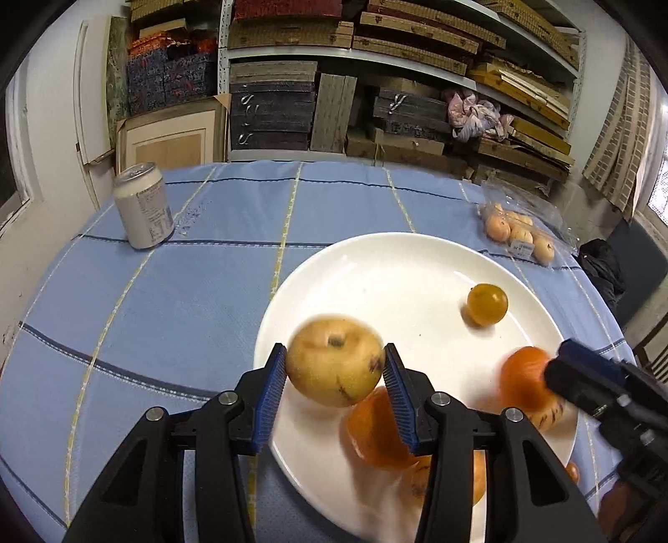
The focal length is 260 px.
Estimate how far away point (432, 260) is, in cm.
24.0
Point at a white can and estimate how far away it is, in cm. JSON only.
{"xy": [140, 195], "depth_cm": 19.6}
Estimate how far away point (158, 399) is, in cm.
13.6
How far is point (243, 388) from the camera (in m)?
0.09
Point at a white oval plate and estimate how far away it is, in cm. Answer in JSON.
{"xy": [407, 285], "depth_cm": 22.8}
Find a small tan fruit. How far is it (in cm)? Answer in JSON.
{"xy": [335, 362], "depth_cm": 10.2}
